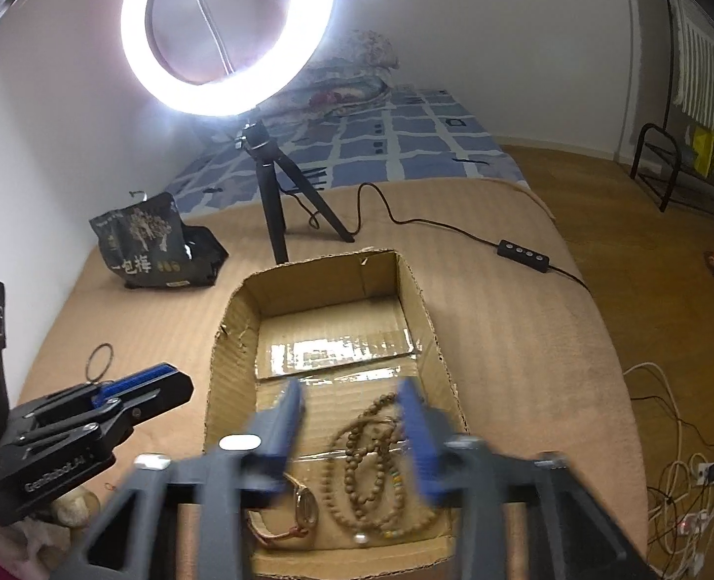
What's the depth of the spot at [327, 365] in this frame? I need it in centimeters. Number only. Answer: 27.7
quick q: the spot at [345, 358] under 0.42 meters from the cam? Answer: yep
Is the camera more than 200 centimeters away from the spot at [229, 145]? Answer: nope
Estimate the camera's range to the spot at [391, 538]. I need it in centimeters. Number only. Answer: 16.4
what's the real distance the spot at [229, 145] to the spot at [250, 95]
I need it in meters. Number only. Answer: 0.871
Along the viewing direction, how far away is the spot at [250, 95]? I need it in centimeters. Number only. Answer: 24.2
